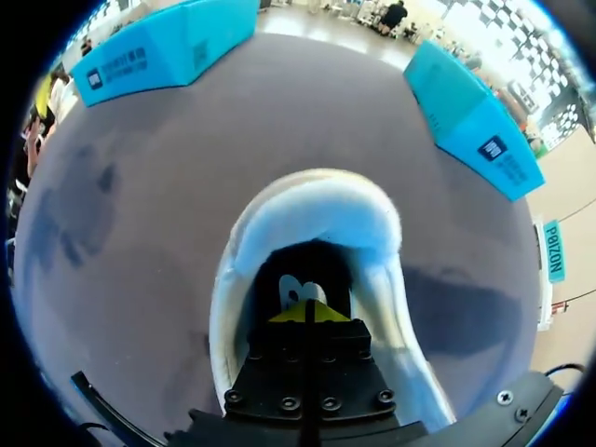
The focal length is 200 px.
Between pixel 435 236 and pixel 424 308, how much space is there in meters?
0.087

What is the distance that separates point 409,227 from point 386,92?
274 millimetres

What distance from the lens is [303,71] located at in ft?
0.817

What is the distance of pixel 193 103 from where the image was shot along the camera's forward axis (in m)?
0.184

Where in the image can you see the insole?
(296, 286)

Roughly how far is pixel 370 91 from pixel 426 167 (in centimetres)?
16.6

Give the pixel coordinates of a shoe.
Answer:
(306, 210)

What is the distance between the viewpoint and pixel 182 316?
0.396ft

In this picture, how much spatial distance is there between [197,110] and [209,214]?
0.150 m

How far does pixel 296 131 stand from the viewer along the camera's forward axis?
19.8 cm

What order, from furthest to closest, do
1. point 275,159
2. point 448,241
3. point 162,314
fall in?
point 448,241 → point 275,159 → point 162,314

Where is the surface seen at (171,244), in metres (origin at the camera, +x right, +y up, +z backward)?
(-0.118, -0.013, -0.135)

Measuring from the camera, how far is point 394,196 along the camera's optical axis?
0.661 feet

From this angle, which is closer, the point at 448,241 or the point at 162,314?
the point at 162,314

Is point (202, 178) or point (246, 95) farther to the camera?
point (246, 95)

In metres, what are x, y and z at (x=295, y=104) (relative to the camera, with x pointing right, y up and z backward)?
(-0.020, 0.159, -0.214)

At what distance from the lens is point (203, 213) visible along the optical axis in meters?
0.150

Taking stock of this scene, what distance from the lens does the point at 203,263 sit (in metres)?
0.138

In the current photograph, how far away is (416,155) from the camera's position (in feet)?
0.779
